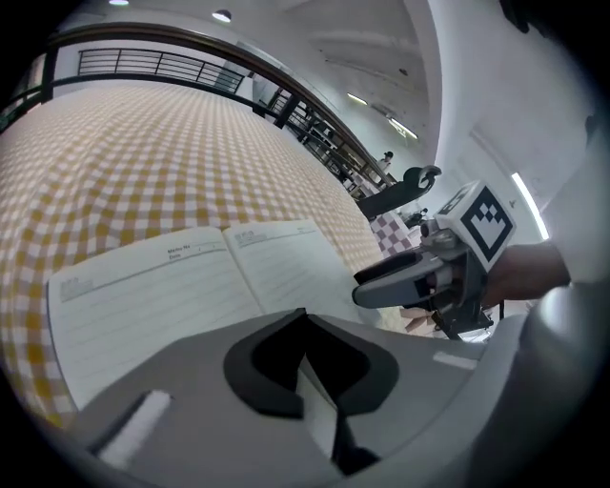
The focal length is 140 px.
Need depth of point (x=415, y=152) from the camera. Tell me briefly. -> Roughly 429.5 centimeters.
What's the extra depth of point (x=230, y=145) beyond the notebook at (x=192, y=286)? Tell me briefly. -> Around 13.1 centimeters deeper.
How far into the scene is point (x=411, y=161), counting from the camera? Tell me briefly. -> Around 453.1 centimeters.
